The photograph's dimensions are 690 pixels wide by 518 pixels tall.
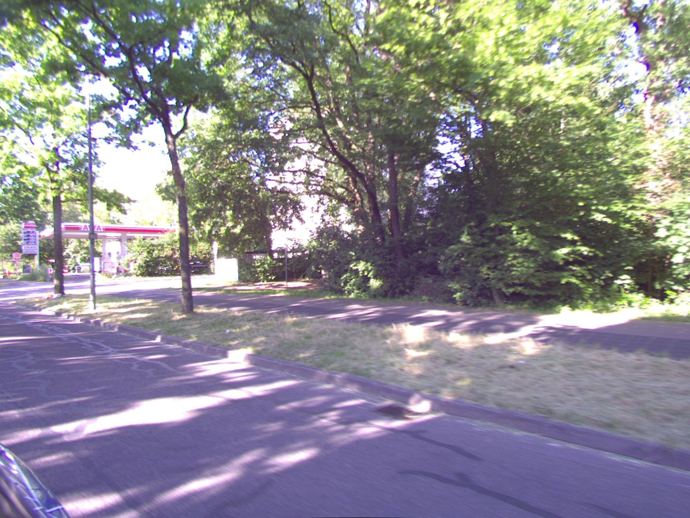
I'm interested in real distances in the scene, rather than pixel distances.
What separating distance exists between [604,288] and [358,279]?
28.1 feet

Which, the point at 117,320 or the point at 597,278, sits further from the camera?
the point at 597,278

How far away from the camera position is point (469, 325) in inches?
343

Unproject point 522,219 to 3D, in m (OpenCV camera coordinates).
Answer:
(4.76, -1.02, 11.34)

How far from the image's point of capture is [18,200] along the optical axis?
127ft

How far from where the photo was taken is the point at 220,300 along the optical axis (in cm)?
1613

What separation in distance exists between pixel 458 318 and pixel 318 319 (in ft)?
10.5

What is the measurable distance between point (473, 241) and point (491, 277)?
107cm

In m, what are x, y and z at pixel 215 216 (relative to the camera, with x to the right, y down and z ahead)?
(-7.28, -2.31, 24.51)

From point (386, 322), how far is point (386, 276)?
6.41 m

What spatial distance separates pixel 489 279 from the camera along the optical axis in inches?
472

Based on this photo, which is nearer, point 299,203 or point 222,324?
point 222,324

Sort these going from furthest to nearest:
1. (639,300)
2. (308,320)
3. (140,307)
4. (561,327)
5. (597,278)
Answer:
(140,307), (597,278), (639,300), (308,320), (561,327)

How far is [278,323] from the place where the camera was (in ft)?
32.2

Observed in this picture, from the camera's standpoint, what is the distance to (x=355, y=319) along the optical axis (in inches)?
405

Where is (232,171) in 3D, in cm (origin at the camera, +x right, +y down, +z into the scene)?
(-579, -441, 2249)

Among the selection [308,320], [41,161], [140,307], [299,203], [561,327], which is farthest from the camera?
[299,203]

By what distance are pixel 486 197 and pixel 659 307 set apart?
5.55 m

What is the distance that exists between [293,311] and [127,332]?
13.5 feet

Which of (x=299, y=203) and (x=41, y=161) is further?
(x=299, y=203)

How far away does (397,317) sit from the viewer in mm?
10125

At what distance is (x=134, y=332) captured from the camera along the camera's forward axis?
34.2 feet

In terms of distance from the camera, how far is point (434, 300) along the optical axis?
547 inches
